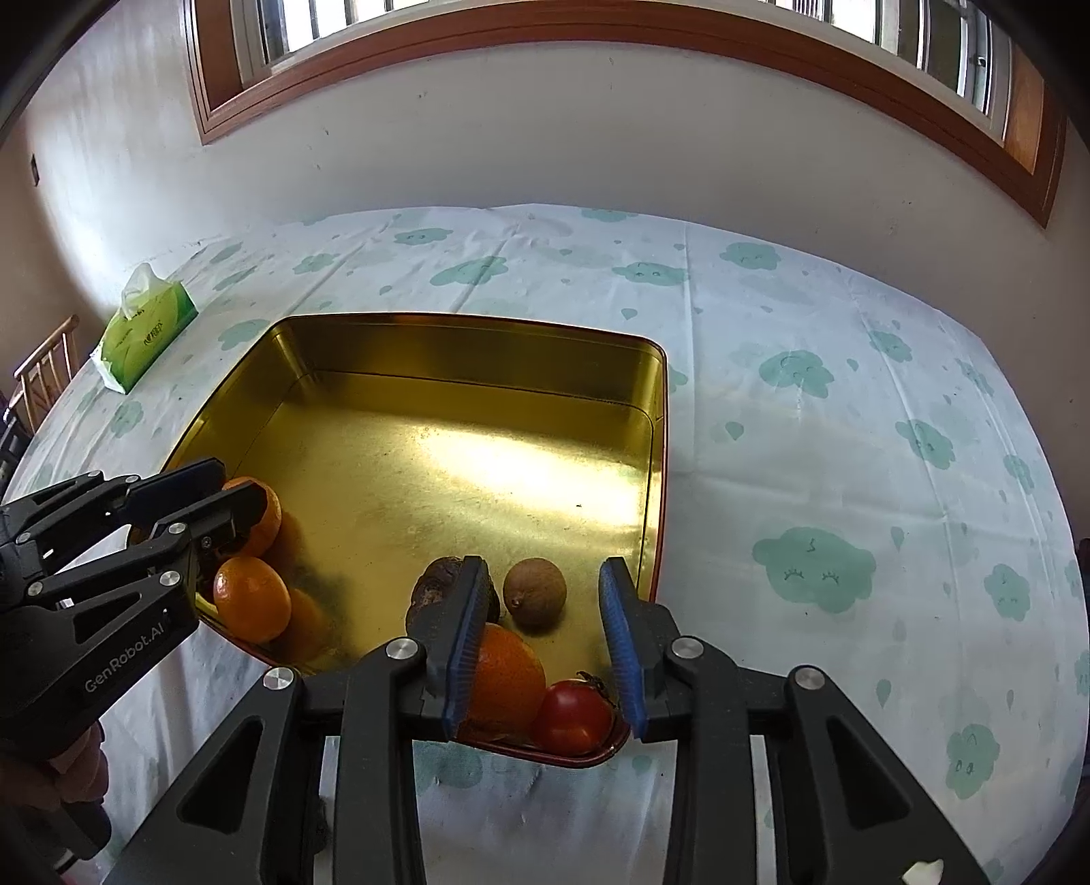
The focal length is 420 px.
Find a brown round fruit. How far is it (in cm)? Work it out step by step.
Location: (535, 591)
Edge pixels: (502, 596), (567, 596)
Size in pixels = 567 − 502 = 65 px
Actual size ≈ 2.5 cm
Distance = focal length × actual size / size in pixels = 420 × 2.5 / 65 = 16.2 cm
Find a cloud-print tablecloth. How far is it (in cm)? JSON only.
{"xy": [851, 442], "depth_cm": 21.0}
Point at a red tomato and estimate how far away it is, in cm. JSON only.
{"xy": [572, 715], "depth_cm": 10.3}
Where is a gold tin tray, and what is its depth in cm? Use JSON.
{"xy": [436, 354], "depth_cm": 22.6}
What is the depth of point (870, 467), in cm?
19.9
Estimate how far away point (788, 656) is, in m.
0.144
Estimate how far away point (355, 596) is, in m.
0.169
